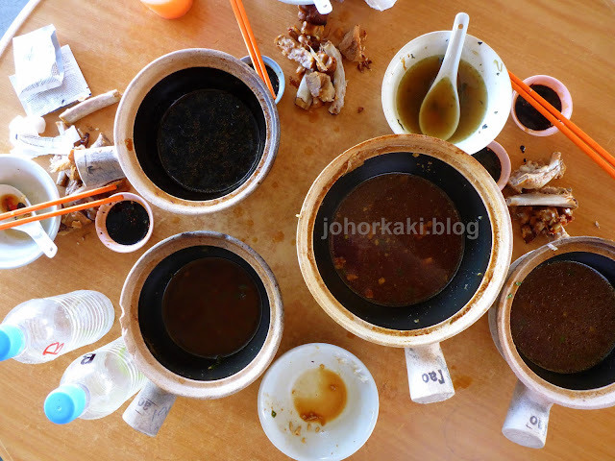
The photo places the small dish of sauce @ x=534, y=115 at a depth of 55.2 centimeters.
In real life, the spoon in bowl @ x=445, y=88 is about 13.2 centimeters long.
A grasp on the small sauce bowl @ x=560, y=95 requires a jaw opening of about 6.4 centimeters.
The white ceramic bowl @ x=474, y=60 is roughly 12.5 centimeters across.
The width of the blue bottle cap @ x=65, y=403 is 3.9 centimeters.
The estimated width of the plastic water bottle @ x=95, y=385 is 6.2 centimeters.
